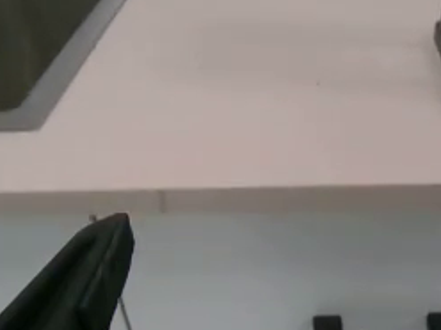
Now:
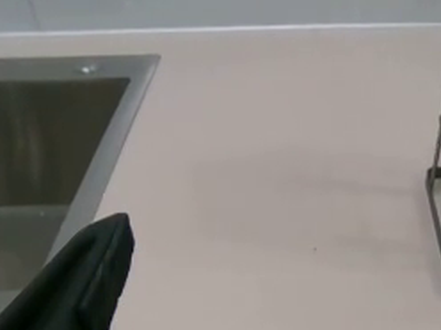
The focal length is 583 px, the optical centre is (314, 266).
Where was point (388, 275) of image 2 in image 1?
[395, 101]
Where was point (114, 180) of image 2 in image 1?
[106, 34]
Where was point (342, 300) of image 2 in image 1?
[346, 119]
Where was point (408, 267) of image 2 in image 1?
[416, 95]
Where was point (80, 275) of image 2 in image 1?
on the gripper
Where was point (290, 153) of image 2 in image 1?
[291, 17]
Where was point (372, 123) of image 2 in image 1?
out of view
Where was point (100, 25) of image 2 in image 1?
out of view
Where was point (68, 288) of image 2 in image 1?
on the gripper
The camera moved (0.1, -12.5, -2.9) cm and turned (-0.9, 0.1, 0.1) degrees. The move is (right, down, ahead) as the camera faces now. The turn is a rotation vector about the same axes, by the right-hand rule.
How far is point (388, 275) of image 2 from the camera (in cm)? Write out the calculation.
Same point in image 1: (395, 101)
Lens distortion: small
Corrected for the turn = (395, 101) rotated by (0.9, -0.1, -0.1) degrees = (394, 91)
Parallax in y = 91 - 275 = -184 px
Pixels from centre = 91 - 266 = -175 px
Depth = (focal length * move down - pixels from centre * move ahead) / parallax = (583 * (-12.5) - (-175) * (-2.9)) / (-184) = (-7287.5 - 507.5) / (-184) = -7795 / (-184) = 42.4 cm
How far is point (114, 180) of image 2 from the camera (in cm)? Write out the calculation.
Same point in image 1: (106, 34)
Lens distortion: small
Corrected for the turn = (106, 34) rotated by (0.9, -0.1, -0.1) degrees = (103, 24)
Parallax in y = 24 - 180 = -156 px
Pixels from centre = 24 - 266 = -242 px
Depth = (focal length * move down - pixels from centre * move ahead) / parallax = (583 * (-12.5) - (-242) * (-2.9)) / (-156) = (-7287.5 - 701.8) / (-156) = -7989.3 / (-156) = 51.2 cm
